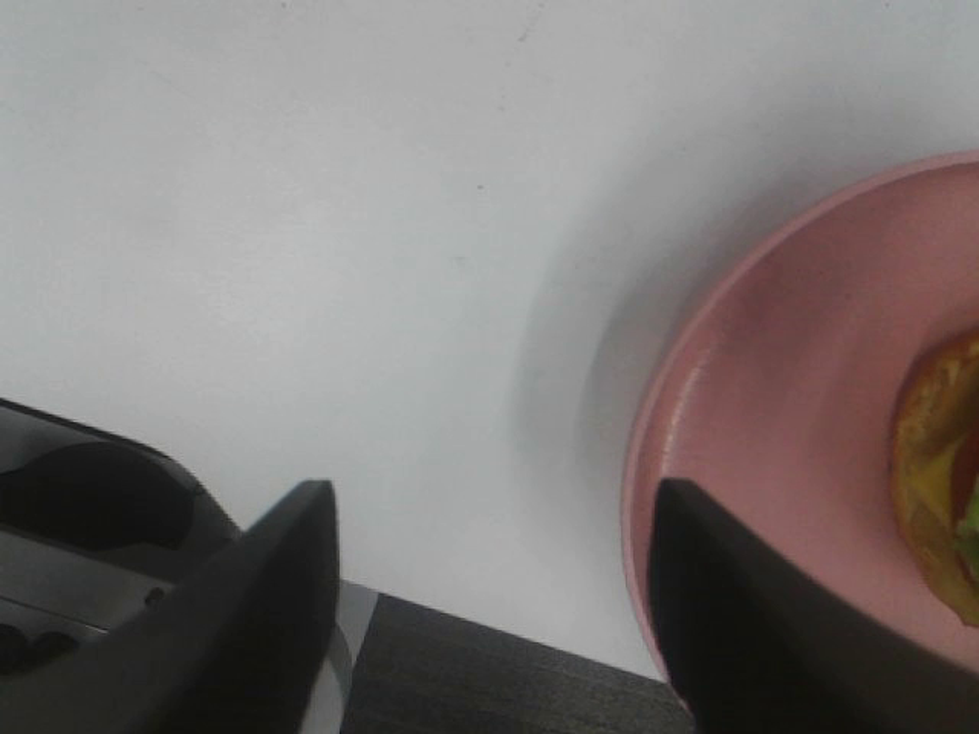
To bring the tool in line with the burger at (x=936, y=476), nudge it right.
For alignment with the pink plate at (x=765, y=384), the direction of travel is right.
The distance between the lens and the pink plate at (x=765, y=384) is 25 centimeters.
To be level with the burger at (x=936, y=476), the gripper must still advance 11 centimeters.
